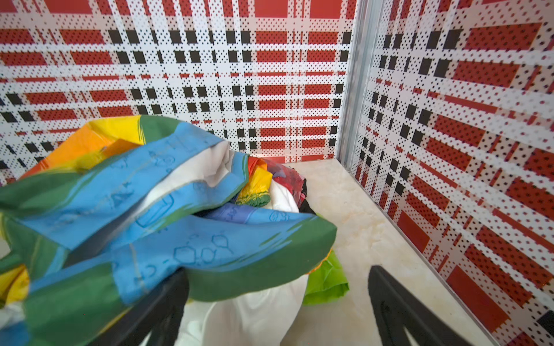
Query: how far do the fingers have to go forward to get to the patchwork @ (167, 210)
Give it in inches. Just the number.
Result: 1.8
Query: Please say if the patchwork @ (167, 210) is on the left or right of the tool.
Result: left
